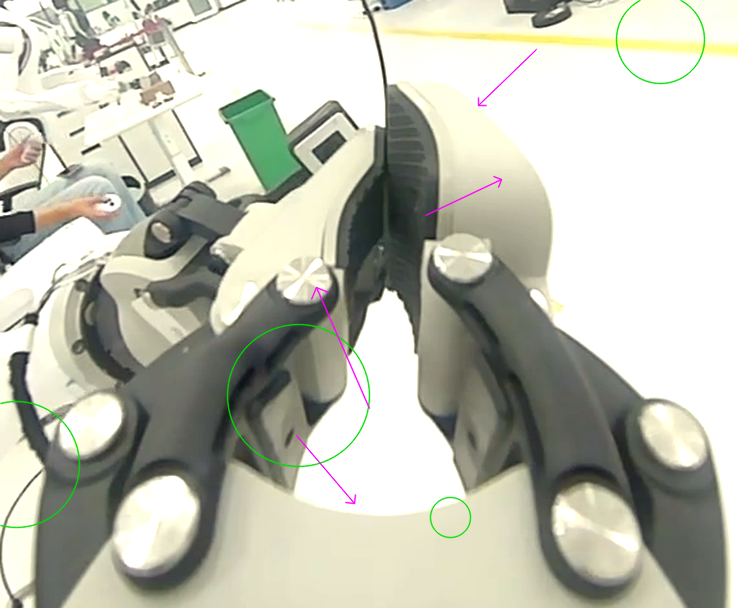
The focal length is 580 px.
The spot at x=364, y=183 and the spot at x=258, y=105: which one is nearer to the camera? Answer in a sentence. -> The nearer to the camera, of the spot at x=364, y=183 and the spot at x=258, y=105, is the spot at x=364, y=183.
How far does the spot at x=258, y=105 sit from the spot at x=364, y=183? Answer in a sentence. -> The Euclidean distance from the spot at x=364, y=183 to the spot at x=258, y=105 measures 2.60m.
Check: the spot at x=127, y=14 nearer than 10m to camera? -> Yes
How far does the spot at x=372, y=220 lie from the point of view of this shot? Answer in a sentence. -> The spot at x=372, y=220 appears at a camera distance of 0.11m.
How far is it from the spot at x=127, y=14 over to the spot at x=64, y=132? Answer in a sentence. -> A string stretched from the spot at x=127, y=14 to the spot at x=64, y=132 would measure 4.08m.
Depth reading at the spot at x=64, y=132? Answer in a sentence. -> The picture puts the spot at x=64, y=132 at a depth of 2.49m.
